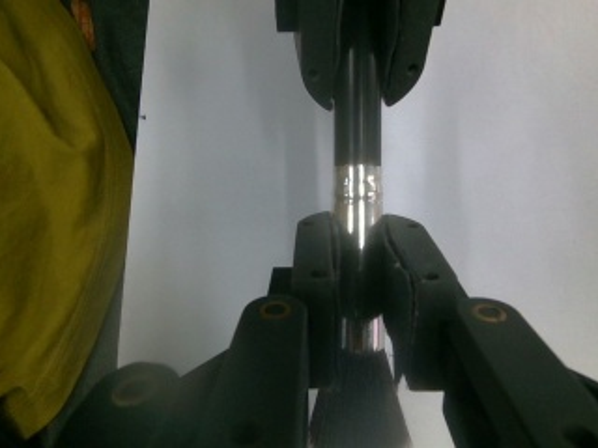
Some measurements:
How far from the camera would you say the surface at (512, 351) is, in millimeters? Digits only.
55
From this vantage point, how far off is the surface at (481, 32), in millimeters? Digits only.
169
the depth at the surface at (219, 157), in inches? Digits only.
6.7
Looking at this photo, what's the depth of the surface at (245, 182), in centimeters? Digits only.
16.9
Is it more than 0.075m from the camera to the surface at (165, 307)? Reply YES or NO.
YES.
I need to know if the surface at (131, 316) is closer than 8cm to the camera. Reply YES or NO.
NO.
